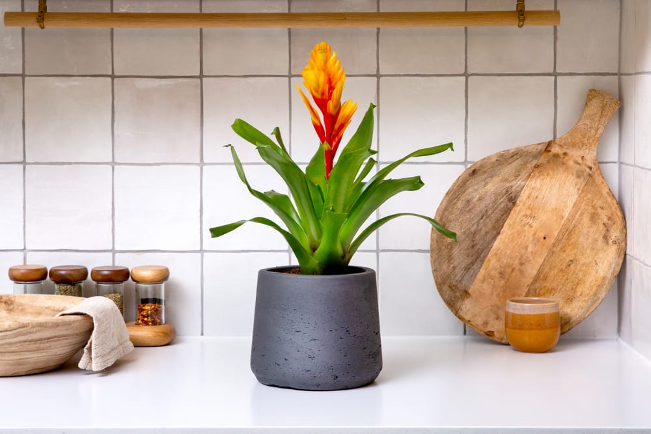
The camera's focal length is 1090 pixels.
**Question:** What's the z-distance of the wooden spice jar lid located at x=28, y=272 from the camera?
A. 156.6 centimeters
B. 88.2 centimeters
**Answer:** A. 156.6 centimeters

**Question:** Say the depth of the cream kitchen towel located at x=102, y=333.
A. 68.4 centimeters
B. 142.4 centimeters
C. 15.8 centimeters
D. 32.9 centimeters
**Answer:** B. 142.4 centimeters

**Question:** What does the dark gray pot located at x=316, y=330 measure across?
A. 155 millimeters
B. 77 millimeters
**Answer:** A. 155 millimeters

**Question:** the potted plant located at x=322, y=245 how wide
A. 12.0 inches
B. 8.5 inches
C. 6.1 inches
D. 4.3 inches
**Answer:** A. 12.0 inches

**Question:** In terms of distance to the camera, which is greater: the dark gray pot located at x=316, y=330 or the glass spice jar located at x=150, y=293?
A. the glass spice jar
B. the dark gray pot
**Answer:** A. the glass spice jar

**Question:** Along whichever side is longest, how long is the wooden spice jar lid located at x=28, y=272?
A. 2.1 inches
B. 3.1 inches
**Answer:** A. 2.1 inches

